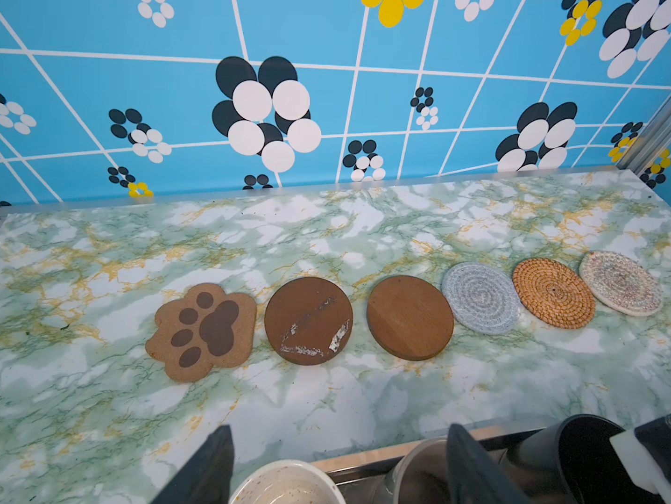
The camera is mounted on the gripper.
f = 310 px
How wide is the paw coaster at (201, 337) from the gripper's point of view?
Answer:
12.6 centimeters.
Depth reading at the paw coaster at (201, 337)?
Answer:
36.9 centimeters.
